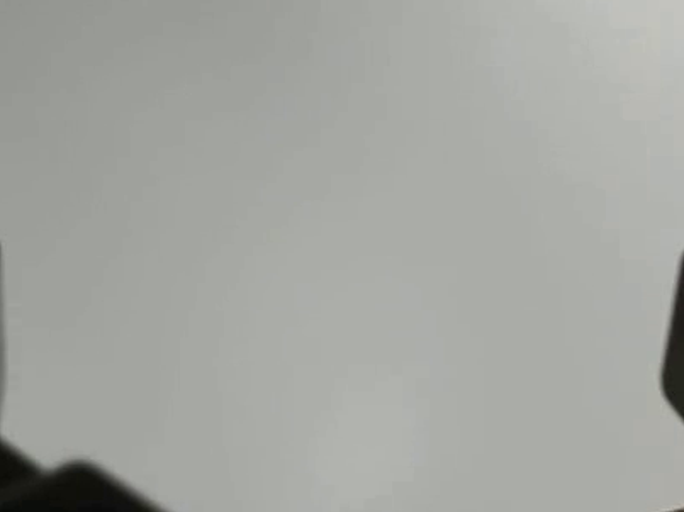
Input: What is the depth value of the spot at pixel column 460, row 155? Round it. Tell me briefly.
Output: The spot at pixel column 460, row 155 has a depth from the camera of 20 in.
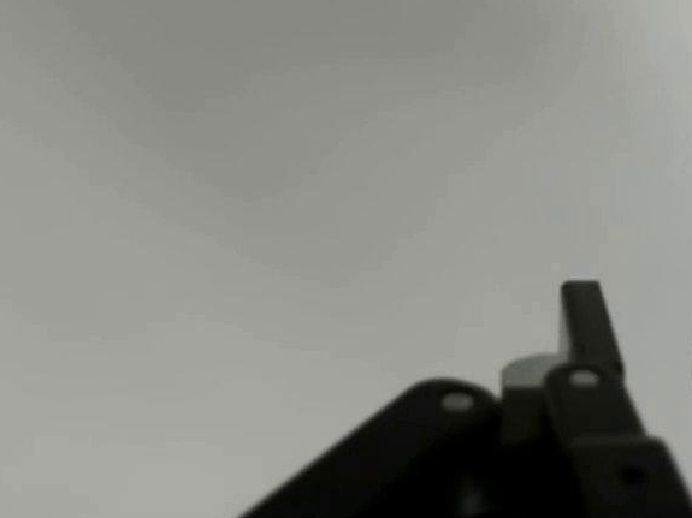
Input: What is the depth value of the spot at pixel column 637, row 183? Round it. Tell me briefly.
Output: The spot at pixel column 637, row 183 has a depth from the camera of 13 in.
